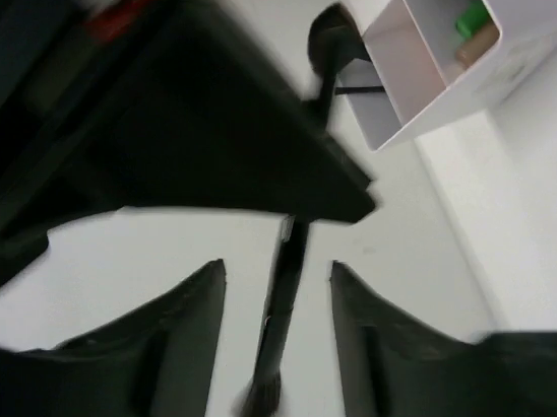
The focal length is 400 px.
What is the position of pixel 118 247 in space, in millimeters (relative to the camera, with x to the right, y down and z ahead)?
(-231, 56, 582)

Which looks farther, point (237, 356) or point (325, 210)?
point (237, 356)

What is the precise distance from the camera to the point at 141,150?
110mm

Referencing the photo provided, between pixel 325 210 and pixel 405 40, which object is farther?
pixel 405 40

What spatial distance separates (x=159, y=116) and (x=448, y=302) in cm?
54.1

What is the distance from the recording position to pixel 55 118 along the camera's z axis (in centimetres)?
10.7

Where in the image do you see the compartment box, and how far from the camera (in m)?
(515, 59), 0.287 m

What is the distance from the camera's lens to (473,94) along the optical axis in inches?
12.96

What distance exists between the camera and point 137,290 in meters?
0.568

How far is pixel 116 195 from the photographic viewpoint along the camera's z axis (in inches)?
4.62

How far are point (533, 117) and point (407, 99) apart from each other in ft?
0.378

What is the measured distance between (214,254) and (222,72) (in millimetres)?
496

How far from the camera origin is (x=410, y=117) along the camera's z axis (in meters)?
0.338

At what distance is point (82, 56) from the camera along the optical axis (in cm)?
10.0

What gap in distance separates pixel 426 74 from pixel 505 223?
0.692 ft

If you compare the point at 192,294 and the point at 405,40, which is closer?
the point at 192,294

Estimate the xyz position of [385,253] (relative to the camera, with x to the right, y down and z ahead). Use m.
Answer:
(0.155, 0.065, 0.567)

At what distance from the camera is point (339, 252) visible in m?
0.571
